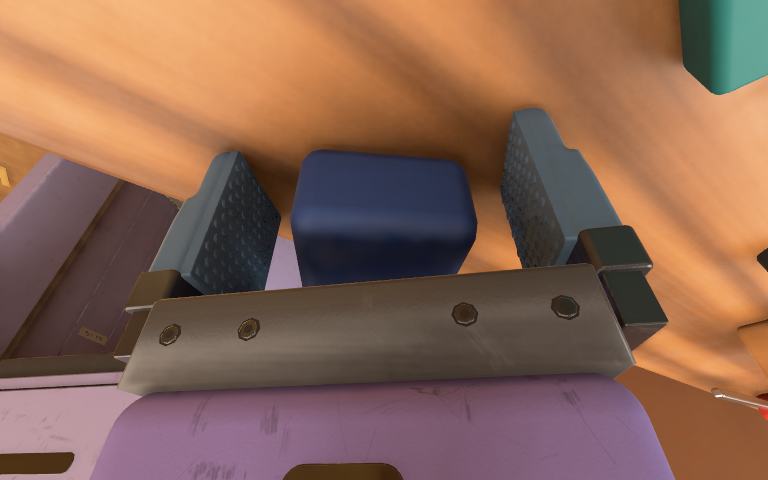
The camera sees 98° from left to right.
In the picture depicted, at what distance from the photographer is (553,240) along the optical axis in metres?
0.082

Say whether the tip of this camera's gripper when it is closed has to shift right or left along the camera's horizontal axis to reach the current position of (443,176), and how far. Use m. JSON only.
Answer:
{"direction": "right", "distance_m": 0.022}

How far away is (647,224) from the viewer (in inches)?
6.10

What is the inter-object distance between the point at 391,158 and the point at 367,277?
0.042m

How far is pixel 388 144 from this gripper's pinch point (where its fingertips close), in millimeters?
13

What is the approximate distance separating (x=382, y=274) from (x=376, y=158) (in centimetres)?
4.0

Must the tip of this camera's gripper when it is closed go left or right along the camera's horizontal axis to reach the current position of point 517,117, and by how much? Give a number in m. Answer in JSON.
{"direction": "right", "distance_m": 0.044}

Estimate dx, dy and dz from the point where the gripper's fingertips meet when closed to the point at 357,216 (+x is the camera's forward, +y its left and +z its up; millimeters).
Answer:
(-30, 6, -19)

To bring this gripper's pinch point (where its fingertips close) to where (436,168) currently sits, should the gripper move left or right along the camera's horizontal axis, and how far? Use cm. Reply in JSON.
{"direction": "right", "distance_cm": 2.0}

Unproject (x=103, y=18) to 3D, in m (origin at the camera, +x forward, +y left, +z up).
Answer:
(0.086, 0.072, 0.057)

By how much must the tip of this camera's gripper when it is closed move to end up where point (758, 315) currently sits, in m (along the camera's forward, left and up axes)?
(0.109, -0.269, -0.080)

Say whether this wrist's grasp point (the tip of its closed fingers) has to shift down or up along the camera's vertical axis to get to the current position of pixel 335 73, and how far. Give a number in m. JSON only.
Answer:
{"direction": "up", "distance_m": 0.023}

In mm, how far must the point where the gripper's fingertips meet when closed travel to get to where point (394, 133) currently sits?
18

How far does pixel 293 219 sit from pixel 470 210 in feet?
0.178

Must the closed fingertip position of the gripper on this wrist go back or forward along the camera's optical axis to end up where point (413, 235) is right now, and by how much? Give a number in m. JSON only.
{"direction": "back", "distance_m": 0.029}

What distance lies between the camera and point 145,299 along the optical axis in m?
0.084

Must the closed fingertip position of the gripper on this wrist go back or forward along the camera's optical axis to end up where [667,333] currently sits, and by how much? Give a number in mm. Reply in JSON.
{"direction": "forward", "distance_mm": 137}

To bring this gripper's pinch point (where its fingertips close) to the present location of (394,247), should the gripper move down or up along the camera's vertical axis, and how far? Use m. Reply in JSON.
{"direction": "down", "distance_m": 0.028}

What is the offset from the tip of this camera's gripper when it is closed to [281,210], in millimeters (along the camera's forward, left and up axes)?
(18, 43, -13)

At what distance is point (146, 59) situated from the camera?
0.095 m
